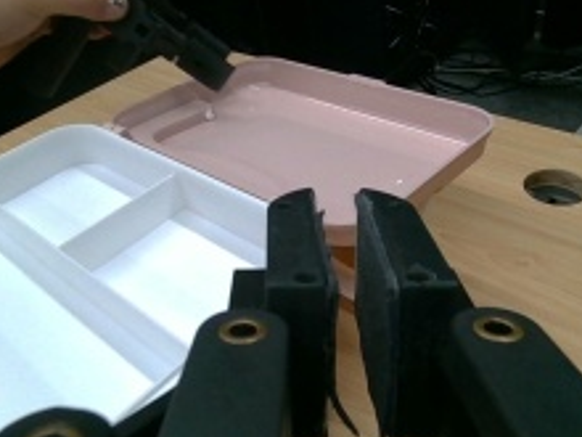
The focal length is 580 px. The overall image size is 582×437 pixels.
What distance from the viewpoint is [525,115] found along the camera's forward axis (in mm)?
1775

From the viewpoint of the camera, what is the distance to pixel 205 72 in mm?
413

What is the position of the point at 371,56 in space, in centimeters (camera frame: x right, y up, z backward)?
(26.5, 53.0, -186.6)

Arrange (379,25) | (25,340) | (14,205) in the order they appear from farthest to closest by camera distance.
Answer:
(379,25), (14,205), (25,340)

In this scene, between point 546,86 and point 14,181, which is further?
point 546,86

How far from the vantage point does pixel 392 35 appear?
74.34 inches

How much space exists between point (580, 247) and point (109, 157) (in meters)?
0.328

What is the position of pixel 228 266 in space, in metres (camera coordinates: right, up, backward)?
(-0.030, -0.023, -0.284)

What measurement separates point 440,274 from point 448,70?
214.8 cm

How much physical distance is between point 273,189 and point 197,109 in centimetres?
12.4

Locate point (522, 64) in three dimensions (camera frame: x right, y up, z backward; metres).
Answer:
(0.822, 0.546, -2.018)

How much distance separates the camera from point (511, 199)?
1.504 ft

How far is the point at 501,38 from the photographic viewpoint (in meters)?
2.101

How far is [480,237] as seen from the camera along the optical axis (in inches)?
16.95

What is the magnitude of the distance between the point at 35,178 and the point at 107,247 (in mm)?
99

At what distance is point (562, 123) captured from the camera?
172.1 centimetres

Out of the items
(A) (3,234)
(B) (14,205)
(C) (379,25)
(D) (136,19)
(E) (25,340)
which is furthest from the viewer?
(C) (379,25)

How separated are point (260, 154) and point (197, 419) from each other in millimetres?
330

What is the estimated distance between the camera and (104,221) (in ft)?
0.940

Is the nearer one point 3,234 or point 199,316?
point 199,316

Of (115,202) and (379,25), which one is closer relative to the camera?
(115,202)

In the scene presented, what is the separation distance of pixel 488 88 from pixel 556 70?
26.2 cm

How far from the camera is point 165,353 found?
9.34 inches
